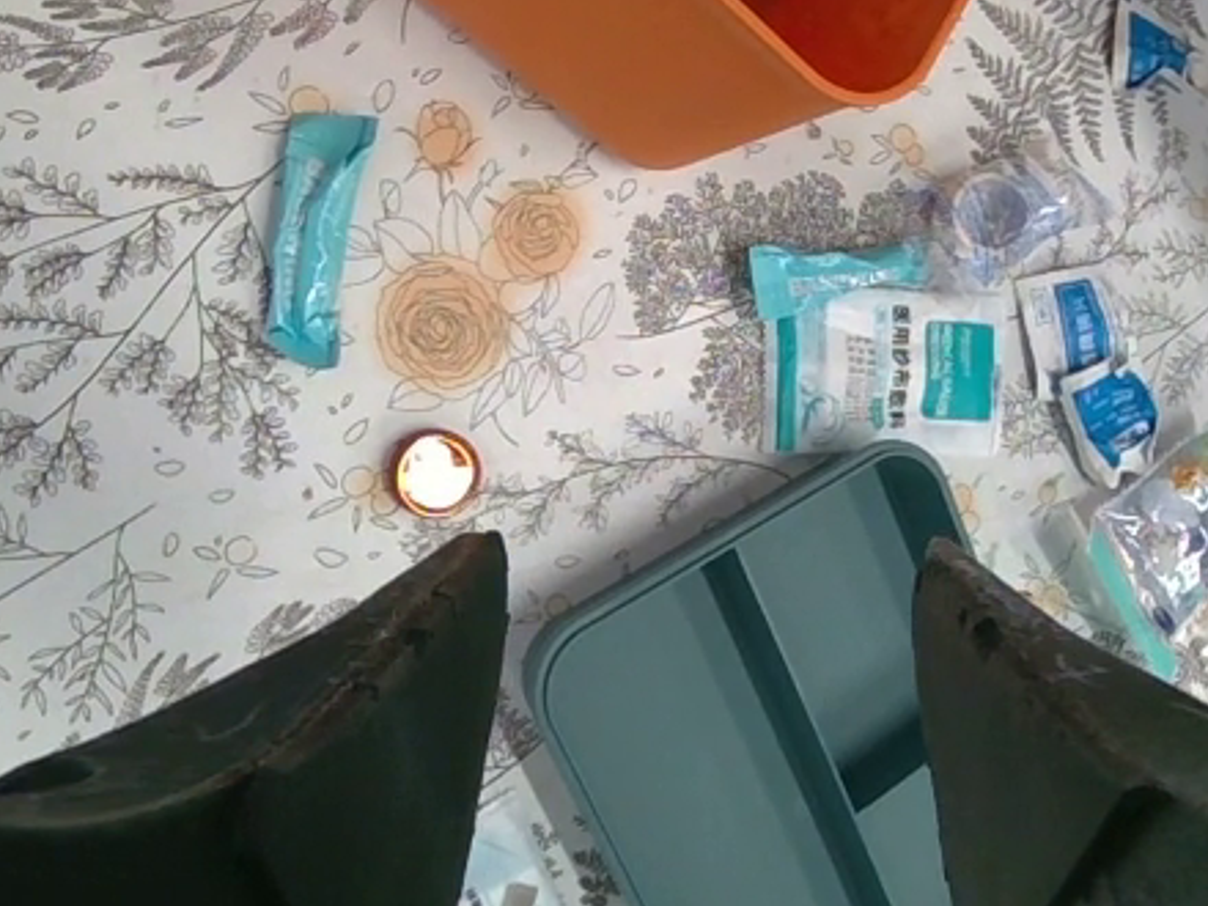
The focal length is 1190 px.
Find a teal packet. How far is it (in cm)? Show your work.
Location: (330, 141)
Endpoints: (293, 358), (334, 114)
Apparent size = sqrt((334 - 293)**2 + (358 - 114)**2) = 247 px
Real size ~ 6.9 cm
Distance = focal length * real size / apparent size = 1190 * 6.9 / 247 = 33.2 cm
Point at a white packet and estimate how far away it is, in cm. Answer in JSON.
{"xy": [888, 361], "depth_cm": 41.6}
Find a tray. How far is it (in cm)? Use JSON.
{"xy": [726, 676], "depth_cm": 39.1}
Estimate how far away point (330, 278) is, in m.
0.329
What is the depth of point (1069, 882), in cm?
8.1
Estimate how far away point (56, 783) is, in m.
0.071
